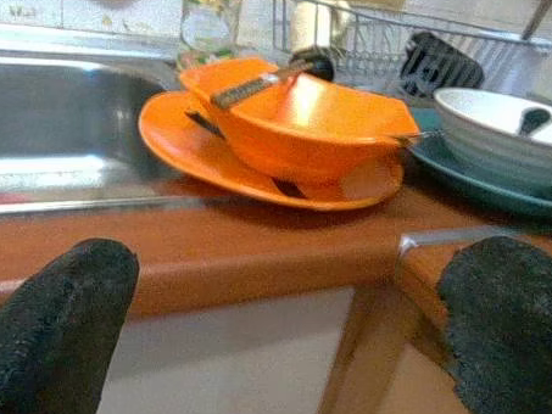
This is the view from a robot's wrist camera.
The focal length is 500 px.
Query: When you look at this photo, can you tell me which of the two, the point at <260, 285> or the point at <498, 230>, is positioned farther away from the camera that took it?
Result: point at <498, 230>
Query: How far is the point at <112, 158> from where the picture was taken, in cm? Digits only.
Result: 66
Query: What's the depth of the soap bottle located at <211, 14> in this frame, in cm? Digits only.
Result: 62
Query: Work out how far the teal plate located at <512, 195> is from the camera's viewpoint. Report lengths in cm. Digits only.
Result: 37
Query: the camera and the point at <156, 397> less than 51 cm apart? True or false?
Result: True
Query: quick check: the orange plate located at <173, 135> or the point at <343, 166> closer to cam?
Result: point at <343, 166>
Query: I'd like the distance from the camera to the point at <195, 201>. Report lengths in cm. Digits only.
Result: 34
